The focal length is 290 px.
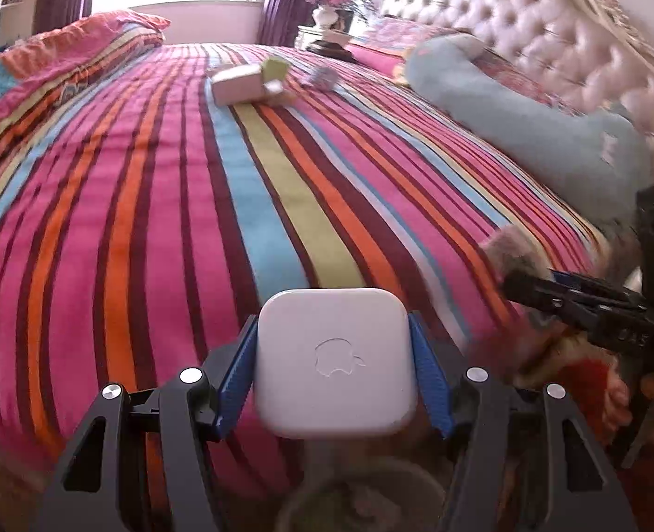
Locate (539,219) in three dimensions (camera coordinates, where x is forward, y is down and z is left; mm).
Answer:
(353, -69, -332)

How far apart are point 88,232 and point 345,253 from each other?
19.0 cm

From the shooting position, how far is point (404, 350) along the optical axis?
10.0 cm

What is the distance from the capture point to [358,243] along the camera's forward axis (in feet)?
0.674

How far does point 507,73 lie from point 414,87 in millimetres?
356

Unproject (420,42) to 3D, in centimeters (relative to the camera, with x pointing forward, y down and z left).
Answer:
(89.6, -94.8, -39.5)

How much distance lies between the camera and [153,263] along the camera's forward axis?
15.4 cm

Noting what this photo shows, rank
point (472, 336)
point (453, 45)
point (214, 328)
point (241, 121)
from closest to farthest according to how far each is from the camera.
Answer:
point (214, 328) → point (472, 336) → point (241, 121) → point (453, 45)

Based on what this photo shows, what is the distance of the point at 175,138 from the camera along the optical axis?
0.263 meters

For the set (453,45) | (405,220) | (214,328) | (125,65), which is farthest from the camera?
(453,45)

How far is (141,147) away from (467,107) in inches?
30.83

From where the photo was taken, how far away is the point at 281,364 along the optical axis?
98 mm

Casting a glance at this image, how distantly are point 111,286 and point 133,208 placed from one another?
0.239ft

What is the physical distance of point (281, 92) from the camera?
37.8 cm

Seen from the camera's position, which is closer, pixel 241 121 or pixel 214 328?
pixel 214 328

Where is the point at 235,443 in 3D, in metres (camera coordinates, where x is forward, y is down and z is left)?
(0.117, 0.088, 0.045)

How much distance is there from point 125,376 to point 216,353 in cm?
7.3

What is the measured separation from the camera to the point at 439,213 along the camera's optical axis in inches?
10.61

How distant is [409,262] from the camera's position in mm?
206

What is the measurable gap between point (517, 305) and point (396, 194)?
0.527 ft

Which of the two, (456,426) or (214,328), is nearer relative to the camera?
(456,426)

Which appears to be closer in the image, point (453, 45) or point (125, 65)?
point (125, 65)

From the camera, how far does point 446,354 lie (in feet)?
0.283
